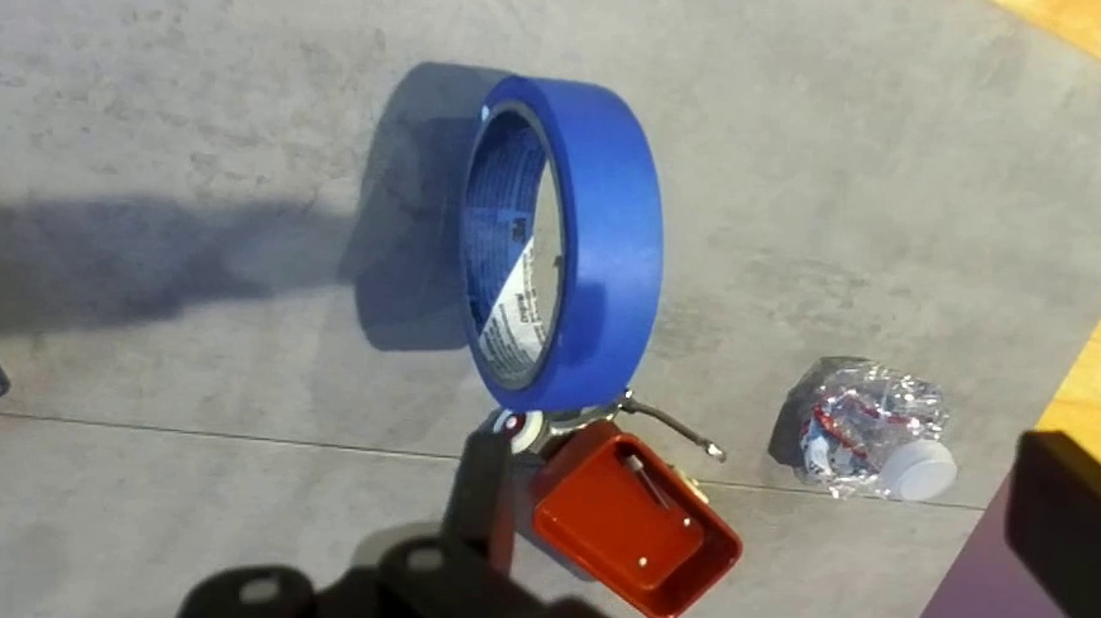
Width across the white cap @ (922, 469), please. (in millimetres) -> about 27mm
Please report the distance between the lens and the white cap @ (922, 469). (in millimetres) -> about 375mm
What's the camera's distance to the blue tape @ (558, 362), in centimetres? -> about 24.0cm
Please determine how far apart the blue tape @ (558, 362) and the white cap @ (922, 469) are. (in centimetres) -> about 20.1cm
